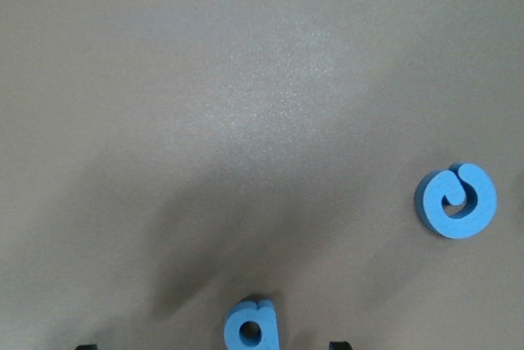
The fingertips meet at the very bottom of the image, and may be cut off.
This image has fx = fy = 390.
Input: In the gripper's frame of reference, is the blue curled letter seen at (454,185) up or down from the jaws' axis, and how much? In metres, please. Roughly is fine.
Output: Up 0.07 metres.
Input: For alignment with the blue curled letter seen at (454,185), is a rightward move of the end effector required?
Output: Yes.
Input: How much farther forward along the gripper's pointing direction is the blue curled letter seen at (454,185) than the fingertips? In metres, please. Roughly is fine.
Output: Roughly 0.01 metres.
